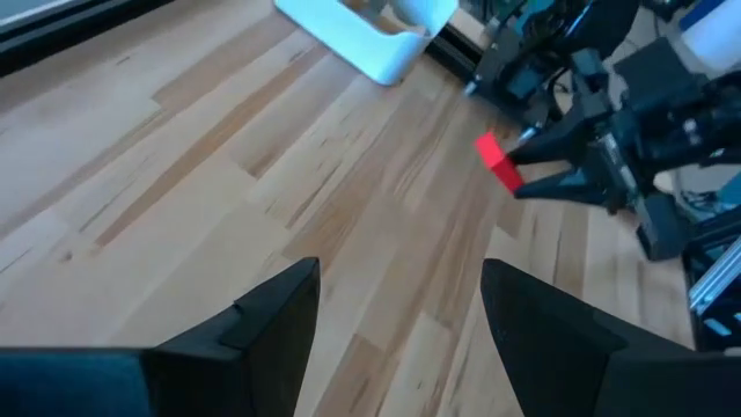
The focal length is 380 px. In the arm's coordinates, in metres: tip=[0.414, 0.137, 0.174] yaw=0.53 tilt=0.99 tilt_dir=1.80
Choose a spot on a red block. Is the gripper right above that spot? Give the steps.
Red block: at (494, 158)
Going straight down, the gripper lands at: (276, 377)
Gap right in the image ≈ 0.142 m
Gap up in the image ≈ 0.168 m
Image right, in the arm's axes = (cos(yaw), sin(yaw)) = (cos(0.53), sin(0.53)) = (0.863, 0.506)
Image up, in the arm's axes = (-sin(yaw), cos(yaw)) = (-0.506, 0.863)
Move = gap right × image right + gap up × image up = 0.142 × (0.863, 0.506) + 0.168 × (-0.506, 0.863) = (0.038, 0.217) m
Goal = tip + move = (0.414, 0.137) + (0.038, 0.217) = (0.452, 0.354) m
Distance to move = √(0.038² + 0.217²) = 0.220 m
Lined up (within 0.02 m)? 0.220 ≥ 0.02, so no
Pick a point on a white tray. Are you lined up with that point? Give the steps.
White tray: at (379, 38)
Going straight down, the gripper lands at: (276, 377)
Gap right in the image ≈ 0.052 m
Gap up in the image ≈ 0.334 m
Image right, in the arm's axes = (cos(yaw), sin(yaw)) = (cos(0.53), sin(0.53)) = (0.863, 0.506)
Image up, in the arm's axes = (-sin(yaw), cos(yaw)) = (-0.506, 0.863)
Move = gap right × image right + gap up × image up = 0.052 × (0.863, 0.506) + 0.334 × (-0.506, 0.863) = (-0.124, 0.315) m
Goal = tip + move = (0.414, 0.137) + (-0.124, 0.315) = (0.290, 0.452) m
Distance to move = √((-0.124)² + 0.315²) = 0.339 m
Lined up (within 0.02 m)? 0.339 ≥ 0.02, so no
